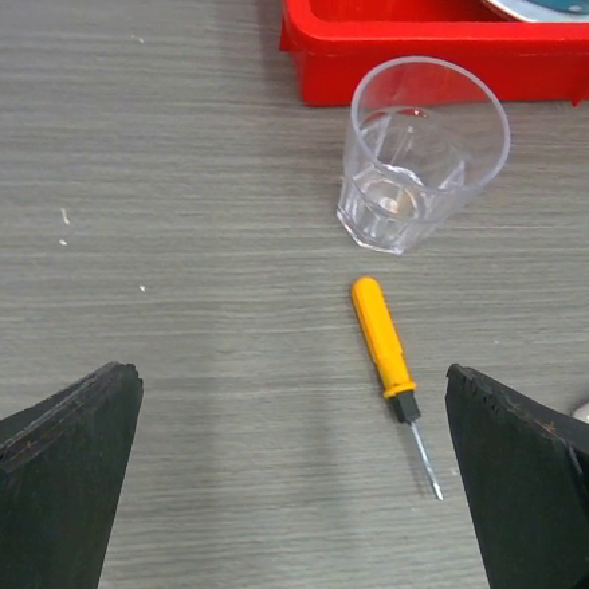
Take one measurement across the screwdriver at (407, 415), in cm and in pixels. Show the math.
Actual span ≈ 12.9 cm
Endpoints: (362, 279), (434, 495)
Span in the image = √((434 - 362)² + (495 - 279)²) = 228 px
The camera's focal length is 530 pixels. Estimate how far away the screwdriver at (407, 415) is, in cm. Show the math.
Depth = focal length · actual span / span in the image = 530 · 12.9 / 228 = 30.0 cm
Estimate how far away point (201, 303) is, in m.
0.310
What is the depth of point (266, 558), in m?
0.271
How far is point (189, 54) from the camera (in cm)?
36.6
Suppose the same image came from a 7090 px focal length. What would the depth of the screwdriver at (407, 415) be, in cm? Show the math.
Depth = focal length · actual span / span in the image = 7090 · 12.9 / 228 = 401.1 cm
